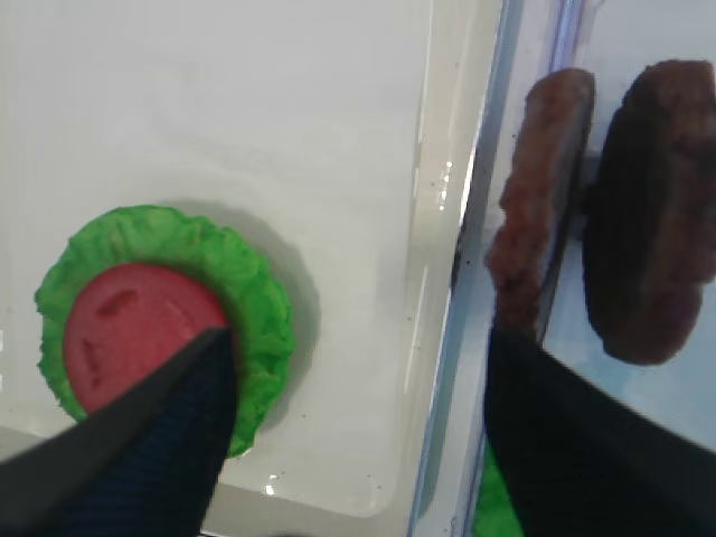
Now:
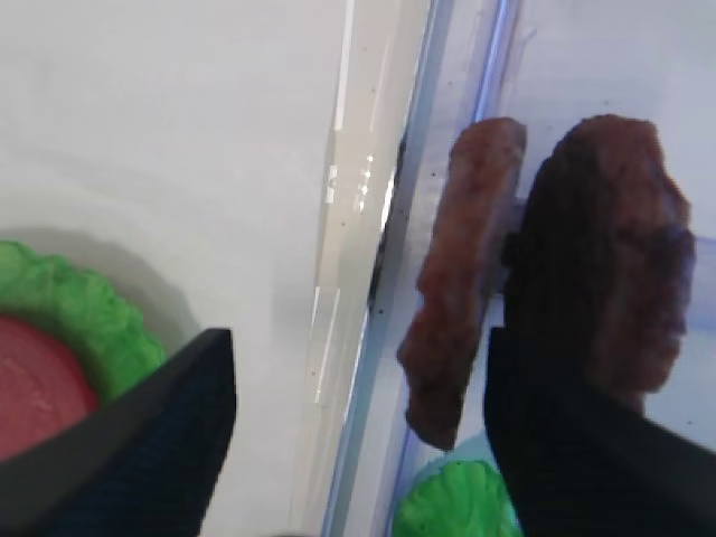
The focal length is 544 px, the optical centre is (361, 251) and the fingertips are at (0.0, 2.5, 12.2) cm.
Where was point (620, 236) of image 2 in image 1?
[673, 149]
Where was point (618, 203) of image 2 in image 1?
[672, 125]
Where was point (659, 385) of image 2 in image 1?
[712, 275]
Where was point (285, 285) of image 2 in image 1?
[384, 245]
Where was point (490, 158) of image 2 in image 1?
[560, 96]
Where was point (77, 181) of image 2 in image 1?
[214, 159]
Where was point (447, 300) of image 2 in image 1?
[526, 212]
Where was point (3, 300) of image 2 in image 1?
[163, 254]
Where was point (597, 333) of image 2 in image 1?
[656, 234]
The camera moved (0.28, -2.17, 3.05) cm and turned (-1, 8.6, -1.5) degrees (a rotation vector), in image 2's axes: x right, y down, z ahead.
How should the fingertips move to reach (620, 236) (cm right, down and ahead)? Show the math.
Match in image 1: (673, 149)
Lens distortion: small
With the camera's turn undone = (673, 149) rotated by (1, -8.6, 1.5) degrees = (576, 153)
Shift in y = 153 − 236 = -83 px
Pixels from centre = 153 − 251 = -98 px
Depth = (focal length × move down − pixels from centre × move ahead) / shift = (544 × (-2.17) − (-98) × 3.05) / (-83) = (-1180.48 − (-298.9)) / (-83) = -881.58 / (-83) = 10.6 cm
Right of the camera = (x − centre x) × depth / focal length = (620 − 361) × 10.6 / 544 = 5.0 cm
Down from the camera = (y − centre y) × depth / focal length = (236 − 251) × 10.6 / 544 = -0.3 cm
Offset = (right, down, depth) − fingertips = (5.0, -0.3, 10.6) − (0.0, 2.5, 12.2) = (5.0, -2.8, -1.6) cm
Would the fingertips close on that exact spot? no
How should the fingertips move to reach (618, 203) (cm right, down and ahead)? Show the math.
Match in image 1: (672, 125)
Lens distortion: small
With the camera's turn undone = (672, 125) rotated by (1, -8.6, 1.5) degrees = (575, 131)
Shift in y = 131 − 203 = -72 px
Pixels from centre = 131 − 251 = -120 px
Depth = (focal length × move down − pixels from centre × move ahead) / shift = (544 × (-2.17) − (-120) × 3.05) / (-72) = (-1180.48 − (-366)) / (-72) = -814.48 / (-72) = 11.3 cm
Right of the camera = (x − centre x) × depth / focal length = (618 − 361) × 11.3 / 544 = 5.3 cm
Down from the camera = (y − centre y) × depth / focal length = (203 − 251) × 11.3 / 544 = -1.0 cm
Offset = (right, down, depth) − fingertips = (5.3, -1.0, 11.3) − (0.0, 2.5, 12.2) = (5.3, -3.5, -0.9) cm
Would the fingertips close on that exact spot? no
